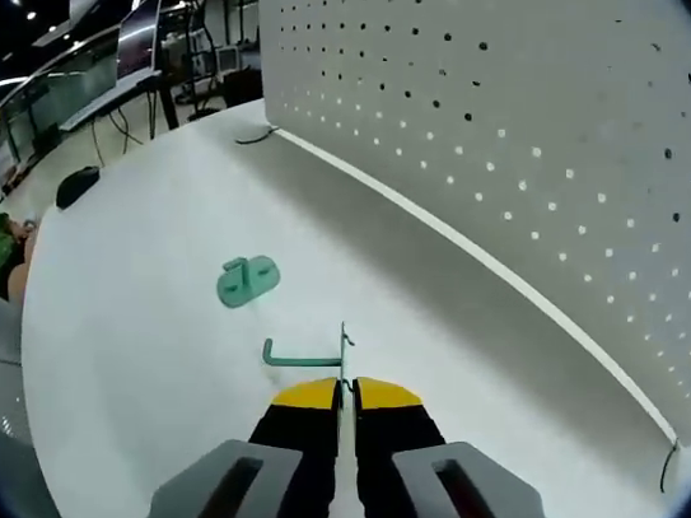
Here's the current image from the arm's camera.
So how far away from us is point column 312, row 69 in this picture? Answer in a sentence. From the viewpoint of this photo, point column 312, row 69 is 0.227m away.
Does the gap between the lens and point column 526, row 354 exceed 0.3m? No.
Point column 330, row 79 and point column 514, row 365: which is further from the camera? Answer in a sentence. As for point column 330, row 79 and point column 514, row 365, the farther away is point column 330, row 79.
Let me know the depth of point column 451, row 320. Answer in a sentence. Measured from the camera, point column 451, row 320 is 0.166m away.
